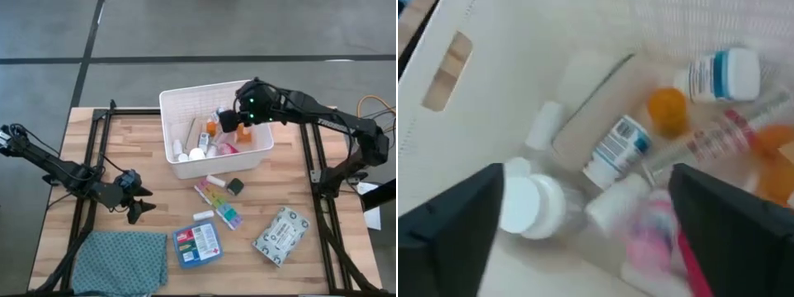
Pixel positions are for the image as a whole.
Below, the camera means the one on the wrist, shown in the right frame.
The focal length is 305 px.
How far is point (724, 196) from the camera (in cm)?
7.8
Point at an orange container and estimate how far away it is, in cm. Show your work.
Location: (667, 110)
Opposite edges: (664, 87), (672, 140)
Apparent size = √((672 − 664)² + (140 − 87)²) = 54 px
True size ≈ 5.8 cm
Depth = focal length × true size / apparent size = 305 × 5.8 / 54 = 32.8 cm
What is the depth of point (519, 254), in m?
0.289
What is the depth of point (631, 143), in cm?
33.5
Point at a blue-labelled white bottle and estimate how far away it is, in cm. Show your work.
Location: (618, 148)
Opposite edges: (593, 180), (641, 126)
Apparent size = √((641 − 593)² + (180 − 126)²) = 72 px
True size ≈ 8.1 cm
Depth = focal length × true size / apparent size = 305 × 8.1 / 72 = 34.3 cm
